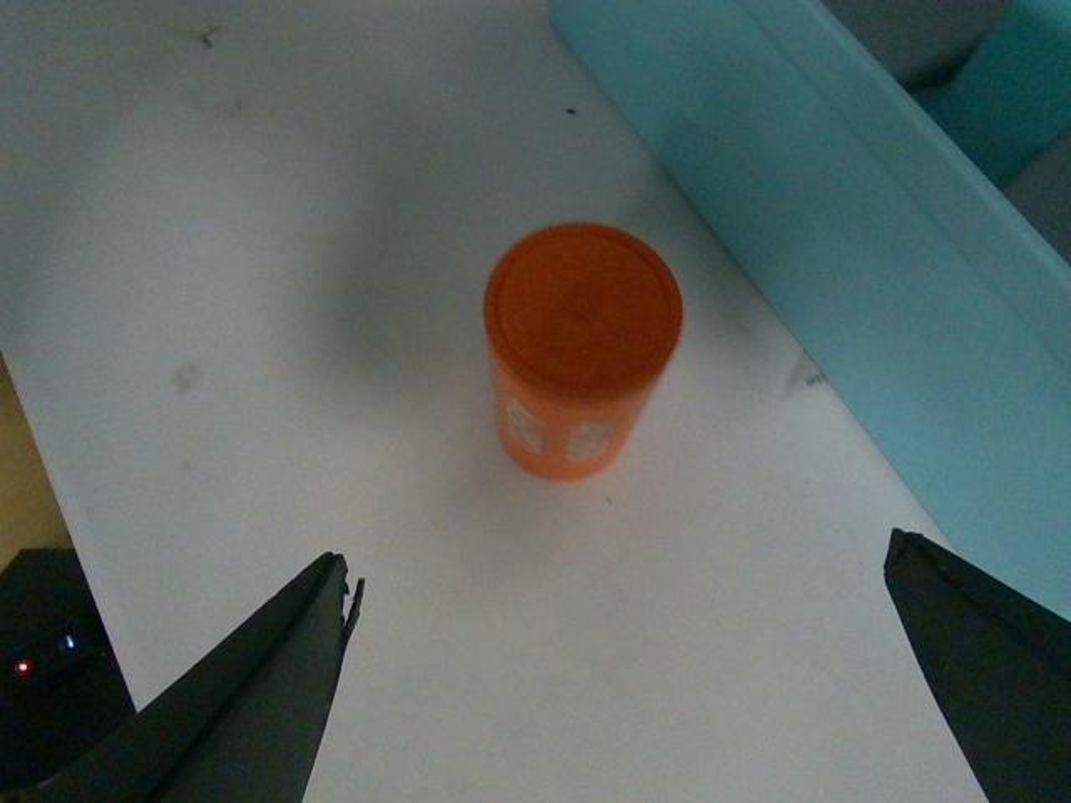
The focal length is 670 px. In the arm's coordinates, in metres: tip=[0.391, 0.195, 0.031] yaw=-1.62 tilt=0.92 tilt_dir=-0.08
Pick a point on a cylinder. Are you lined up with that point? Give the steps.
Cylinder: pixel (581, 343)
Where the gripper would land if lowered vertically: (540, 626)
Error right in the image ≈ 0.003 m
Error up in the image ≈ 0.053 m
Image right, in the arm's axes = (cos(yaw), sin(yaw)) = (cos(-1.62), sin(-1.62)) = (-0.049, -0.999)
Image up, in the arm's axes = (-sin(yaw), cos(yaw)) = (0.999, -0.049)
Move = error right × image right + error up × image up = 0.003 × (-0.049, -0.999) + 0.053 × (0.999, -0.049) = (0.053, -0.006) m
Target = tip + move = (0.391, 0.195) + (0.053, -0.006) = (0.444, 0.189) m
Distance to move = √(0.053² + (-0.006)²) = 0.053 m
Lined up (within 0.02 m)? 0.053 ≥ 0.02, so no
